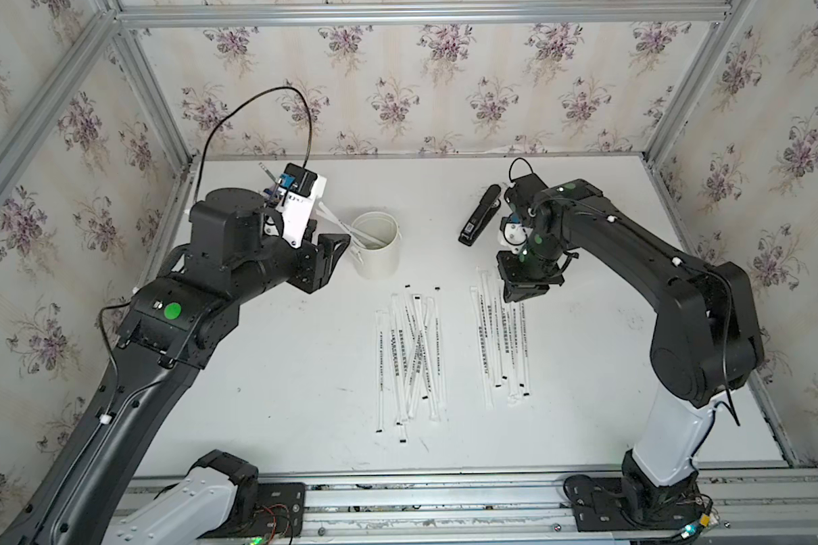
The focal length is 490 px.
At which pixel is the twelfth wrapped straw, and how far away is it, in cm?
(393, 296), 98.6 cm
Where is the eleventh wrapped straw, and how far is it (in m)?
(437, 312), 0.957 m
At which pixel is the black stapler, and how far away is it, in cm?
(485, 211), 108.7 cm
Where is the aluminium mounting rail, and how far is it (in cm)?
(772, 510), 75.1 cm
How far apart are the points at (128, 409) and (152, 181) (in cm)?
84.5
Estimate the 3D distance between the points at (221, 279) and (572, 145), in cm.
102.2
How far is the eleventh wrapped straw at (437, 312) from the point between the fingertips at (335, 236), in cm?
35.9
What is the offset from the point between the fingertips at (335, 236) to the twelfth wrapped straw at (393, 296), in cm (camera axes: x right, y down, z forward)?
7.3, 14.1, 30.5
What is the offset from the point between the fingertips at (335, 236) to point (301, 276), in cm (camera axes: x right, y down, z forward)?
-2.9, 4.2, -8.8
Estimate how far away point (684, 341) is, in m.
0.49
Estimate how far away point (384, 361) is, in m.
0.90
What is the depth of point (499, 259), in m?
0.81
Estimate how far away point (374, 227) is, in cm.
99.1
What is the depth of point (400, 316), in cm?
95.6
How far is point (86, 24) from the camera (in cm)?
90.1
